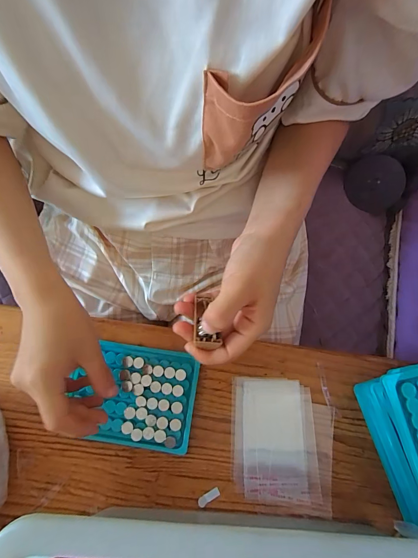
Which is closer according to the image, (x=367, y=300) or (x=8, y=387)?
(x=8, y=387)

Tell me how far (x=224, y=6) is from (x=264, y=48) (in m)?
0.027

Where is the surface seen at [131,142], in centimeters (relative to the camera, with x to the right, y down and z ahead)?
(-6.1, -10.7, 24.3)

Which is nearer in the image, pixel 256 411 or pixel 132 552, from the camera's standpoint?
pixel 132 552

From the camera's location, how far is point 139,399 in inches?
12.00

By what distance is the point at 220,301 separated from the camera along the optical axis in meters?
0.220

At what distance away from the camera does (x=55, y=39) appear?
0.599ft

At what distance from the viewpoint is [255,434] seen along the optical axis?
302 mm

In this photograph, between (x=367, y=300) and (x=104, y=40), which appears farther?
(x=367, y=300)

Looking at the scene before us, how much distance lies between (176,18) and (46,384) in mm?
253

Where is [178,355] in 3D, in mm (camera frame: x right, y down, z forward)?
(-32, 82, 325)

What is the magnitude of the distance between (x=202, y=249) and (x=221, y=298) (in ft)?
0.455

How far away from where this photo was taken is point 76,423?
24.1cm

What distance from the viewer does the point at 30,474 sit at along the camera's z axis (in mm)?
291

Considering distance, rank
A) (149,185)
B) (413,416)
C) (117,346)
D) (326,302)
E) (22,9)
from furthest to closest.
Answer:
(326,302) > (117,346) > (149,185) > (413,416) > (22,9)

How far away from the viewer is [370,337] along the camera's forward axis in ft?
1.429

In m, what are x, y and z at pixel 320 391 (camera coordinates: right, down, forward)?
(0.116, 0.116, 0.314)

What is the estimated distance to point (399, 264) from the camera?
445 millimetres

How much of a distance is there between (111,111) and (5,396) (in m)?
0.294

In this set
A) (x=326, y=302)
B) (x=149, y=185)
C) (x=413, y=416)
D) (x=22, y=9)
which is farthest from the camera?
(x=326, y=302)

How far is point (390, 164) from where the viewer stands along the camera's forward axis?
43.7cm

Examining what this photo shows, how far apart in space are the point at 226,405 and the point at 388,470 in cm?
15.8
